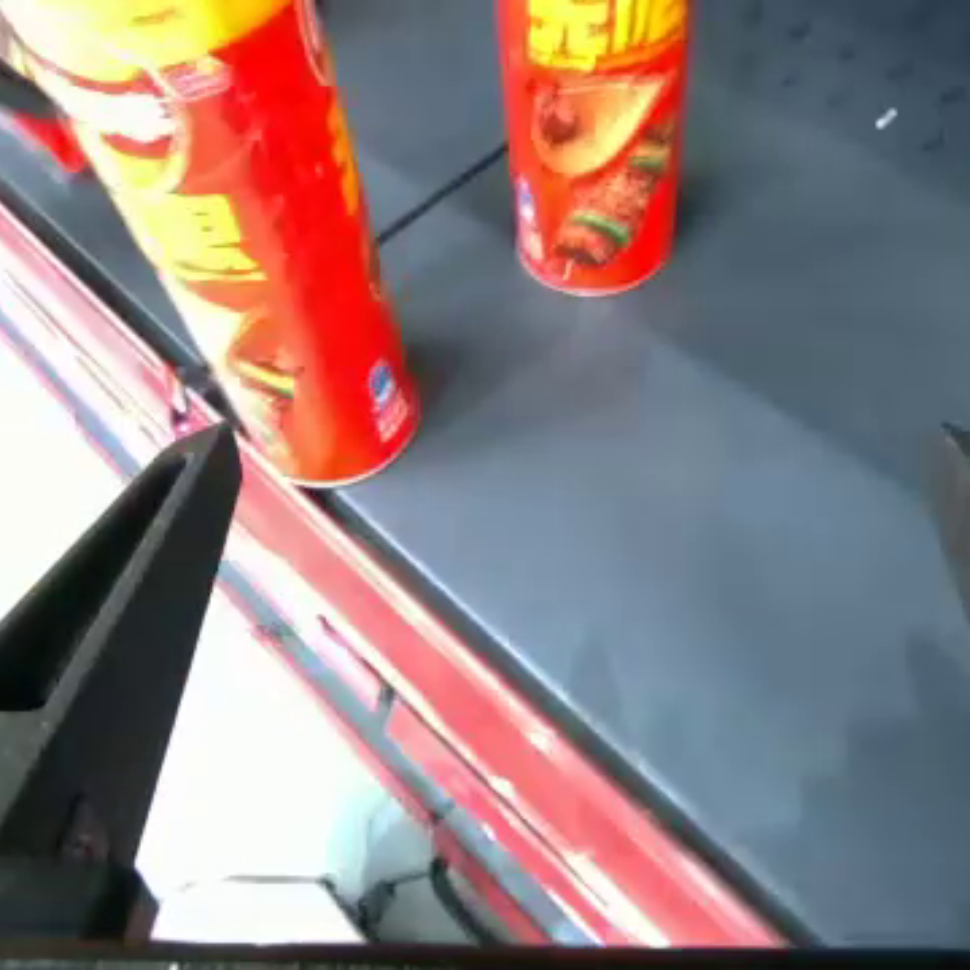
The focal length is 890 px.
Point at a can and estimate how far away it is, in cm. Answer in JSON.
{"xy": [596, 52], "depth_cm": 27.2}
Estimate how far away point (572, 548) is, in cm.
30.9
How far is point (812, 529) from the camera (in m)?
0.306
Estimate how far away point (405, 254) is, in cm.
39.6
